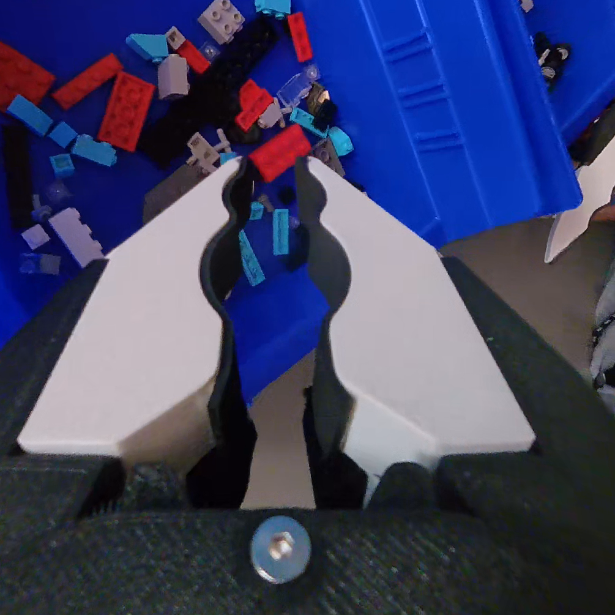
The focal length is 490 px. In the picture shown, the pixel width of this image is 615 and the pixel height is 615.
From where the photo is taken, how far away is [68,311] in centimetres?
8.3

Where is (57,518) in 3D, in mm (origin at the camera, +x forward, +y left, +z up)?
(61, 29, -23)

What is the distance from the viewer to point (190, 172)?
0.216 m

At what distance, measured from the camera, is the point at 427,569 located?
0.181 ft

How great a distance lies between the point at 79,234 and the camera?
196mm

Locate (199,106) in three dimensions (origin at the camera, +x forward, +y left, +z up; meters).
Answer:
(0.215, 0.051, 0.095)

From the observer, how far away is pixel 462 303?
8.8 centimetres

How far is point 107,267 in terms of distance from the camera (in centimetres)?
9.1

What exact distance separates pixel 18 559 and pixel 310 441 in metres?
0.248

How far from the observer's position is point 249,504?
0.914 ft

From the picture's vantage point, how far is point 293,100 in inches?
9.67

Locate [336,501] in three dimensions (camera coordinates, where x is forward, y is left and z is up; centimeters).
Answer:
(29.0, -1.4, -9.9)

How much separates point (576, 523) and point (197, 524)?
42 mm

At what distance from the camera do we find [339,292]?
10.2cm
